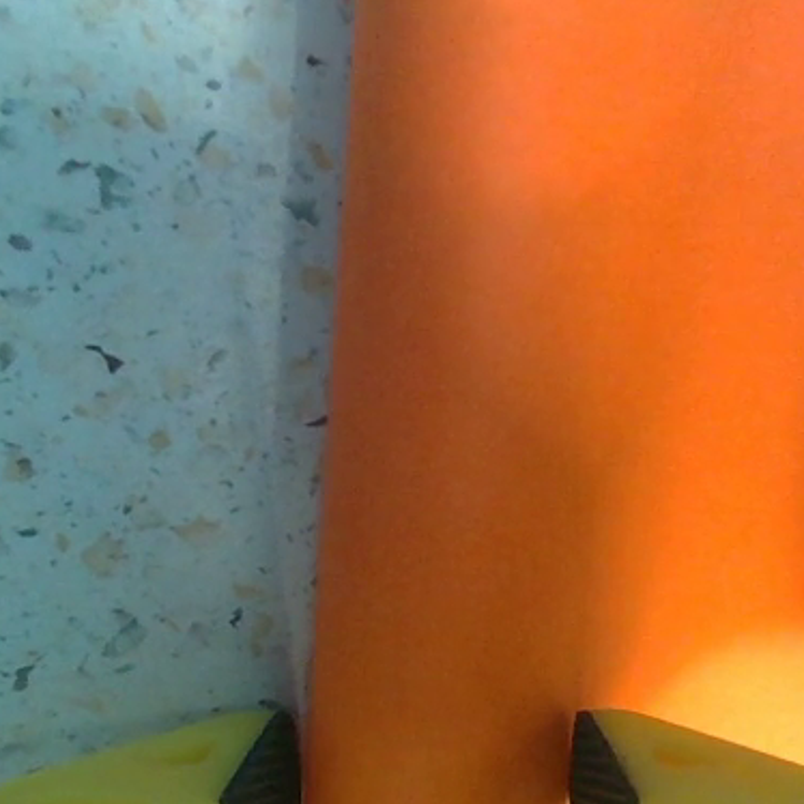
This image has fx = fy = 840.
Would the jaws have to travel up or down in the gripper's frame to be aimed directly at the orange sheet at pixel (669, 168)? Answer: It's up.
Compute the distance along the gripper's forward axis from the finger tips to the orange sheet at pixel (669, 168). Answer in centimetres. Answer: Close to 2 centimetres.
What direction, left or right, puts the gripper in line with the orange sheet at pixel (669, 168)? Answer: Right, as far as I can tell.
